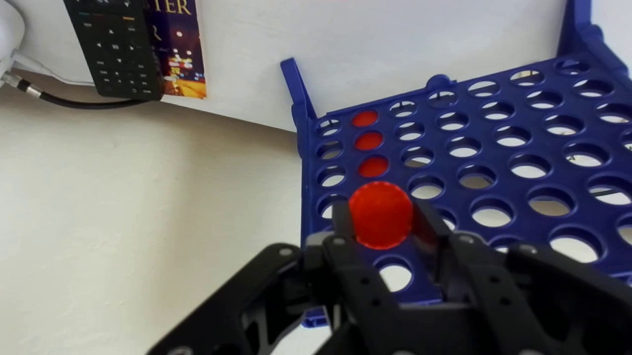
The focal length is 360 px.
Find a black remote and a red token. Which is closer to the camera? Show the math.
Black remote: pixel (111, 49), depth ≈ 28.1 cm
Red token: pixel (379, 214), depth ≈ 16.1 cm
Comparison: 16.1 < 28.1
Answer: red token
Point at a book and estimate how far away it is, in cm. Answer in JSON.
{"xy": [179, 30], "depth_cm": 29.8}
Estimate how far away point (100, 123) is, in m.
0.384
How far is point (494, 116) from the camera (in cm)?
28.5
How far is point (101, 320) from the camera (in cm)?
28.5
